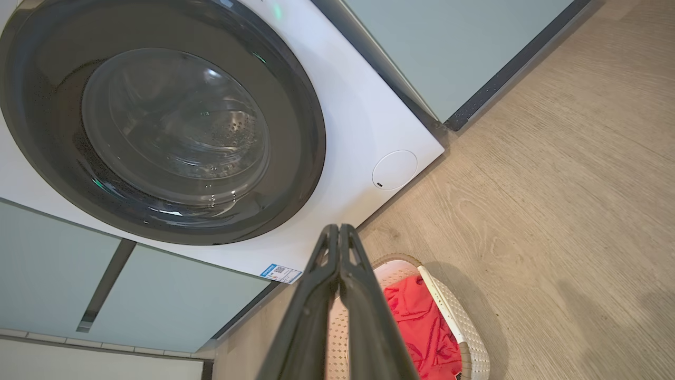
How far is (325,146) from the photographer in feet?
1.593

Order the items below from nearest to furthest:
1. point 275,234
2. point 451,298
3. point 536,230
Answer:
point 451,298, point 536,230, point 275,234

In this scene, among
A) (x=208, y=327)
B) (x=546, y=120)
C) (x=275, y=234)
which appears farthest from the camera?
(x=208, y=327)

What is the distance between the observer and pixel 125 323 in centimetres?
78.2

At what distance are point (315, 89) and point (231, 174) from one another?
250 mm

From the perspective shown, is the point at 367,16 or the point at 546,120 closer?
the point at 367,16

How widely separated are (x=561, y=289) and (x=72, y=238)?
36.52 inches

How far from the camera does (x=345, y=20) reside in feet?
1.356

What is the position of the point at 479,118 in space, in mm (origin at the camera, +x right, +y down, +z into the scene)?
(347, -171, 623)

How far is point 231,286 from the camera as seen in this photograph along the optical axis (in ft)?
2.544

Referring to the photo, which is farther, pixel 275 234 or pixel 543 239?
pixel 275 234

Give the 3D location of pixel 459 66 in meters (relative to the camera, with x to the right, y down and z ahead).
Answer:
(0.244, -0.241, 0.505)

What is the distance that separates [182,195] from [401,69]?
0.505 metres

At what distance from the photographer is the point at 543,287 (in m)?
0.389

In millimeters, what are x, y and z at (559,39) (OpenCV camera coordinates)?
(494, -330, 545)

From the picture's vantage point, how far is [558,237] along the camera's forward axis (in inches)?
15.91

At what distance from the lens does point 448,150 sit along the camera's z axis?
0.642 m

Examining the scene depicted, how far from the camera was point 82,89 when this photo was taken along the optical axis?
1.237ft

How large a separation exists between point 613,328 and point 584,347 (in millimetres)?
43

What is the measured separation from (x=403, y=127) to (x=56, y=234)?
773 millimetres

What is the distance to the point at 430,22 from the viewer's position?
442mm

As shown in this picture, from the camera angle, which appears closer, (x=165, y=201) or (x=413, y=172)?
(x=165, y=201)

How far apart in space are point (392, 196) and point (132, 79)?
569 mm
